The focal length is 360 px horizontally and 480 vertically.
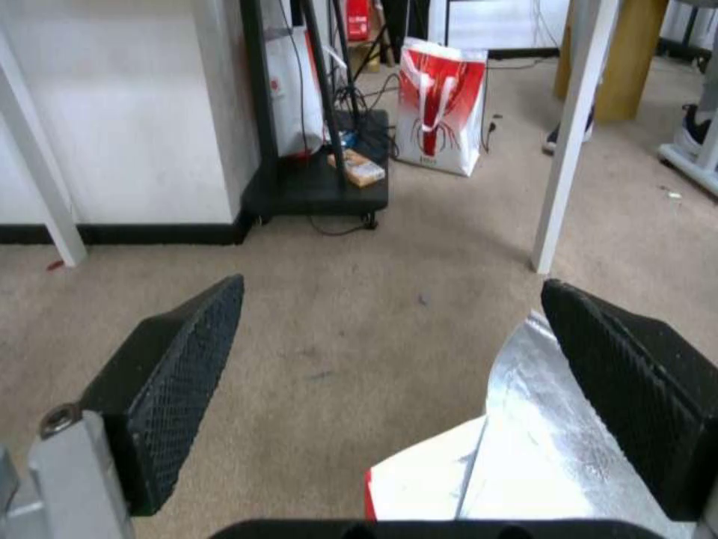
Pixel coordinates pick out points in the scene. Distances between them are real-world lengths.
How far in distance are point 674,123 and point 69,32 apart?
218.8cm

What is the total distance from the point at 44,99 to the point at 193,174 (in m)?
0.36

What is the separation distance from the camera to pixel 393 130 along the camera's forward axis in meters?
1.47

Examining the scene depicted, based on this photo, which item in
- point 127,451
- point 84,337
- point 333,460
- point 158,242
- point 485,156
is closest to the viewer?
point 127,451

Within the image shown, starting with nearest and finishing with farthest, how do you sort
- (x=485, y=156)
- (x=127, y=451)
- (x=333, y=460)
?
(x=127, y=451)
(x=333, y=460)
(x=485, y=156)

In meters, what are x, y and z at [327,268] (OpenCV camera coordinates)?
(-0.082, -0.009, 0.914)

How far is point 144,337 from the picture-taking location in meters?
0.08

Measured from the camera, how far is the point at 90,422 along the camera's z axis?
0.201 ft

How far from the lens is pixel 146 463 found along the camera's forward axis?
0.223 feet

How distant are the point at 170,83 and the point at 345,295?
0.55m

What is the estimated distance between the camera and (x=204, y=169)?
0.92 m

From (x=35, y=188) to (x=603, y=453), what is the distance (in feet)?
3.79

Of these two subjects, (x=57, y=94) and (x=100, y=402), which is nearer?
(x=100, y=402)

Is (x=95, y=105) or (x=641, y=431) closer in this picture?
(x=641, y=431)

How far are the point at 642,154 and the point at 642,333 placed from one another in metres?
1.66

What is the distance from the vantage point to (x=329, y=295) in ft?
2.78

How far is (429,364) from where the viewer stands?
698 mm

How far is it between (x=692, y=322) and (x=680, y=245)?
293mm

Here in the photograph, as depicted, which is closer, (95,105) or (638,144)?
(95,105)

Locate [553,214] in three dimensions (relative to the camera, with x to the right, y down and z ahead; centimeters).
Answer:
(42.9, -9.9, 80.4)

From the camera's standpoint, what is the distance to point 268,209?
1.02m

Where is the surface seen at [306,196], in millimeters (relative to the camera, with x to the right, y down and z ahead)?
(-153, -162, 1018)

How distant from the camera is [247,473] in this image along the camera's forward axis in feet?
1.82
